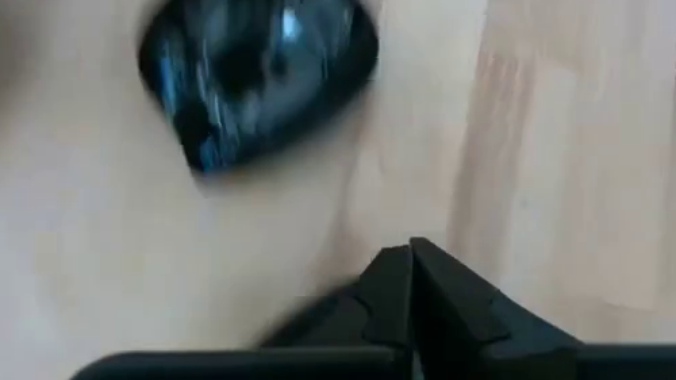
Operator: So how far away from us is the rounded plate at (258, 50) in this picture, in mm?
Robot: 150 millimeters
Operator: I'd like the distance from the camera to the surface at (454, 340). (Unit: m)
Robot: 0.067 meters
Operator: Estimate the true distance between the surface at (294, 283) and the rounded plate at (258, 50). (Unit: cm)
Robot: 8.7 centimeters
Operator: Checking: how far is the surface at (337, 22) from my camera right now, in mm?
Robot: 152 millimeters
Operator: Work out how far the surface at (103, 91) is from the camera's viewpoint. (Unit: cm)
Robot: 18.4 centimeters
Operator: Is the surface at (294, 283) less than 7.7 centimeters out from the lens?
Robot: No
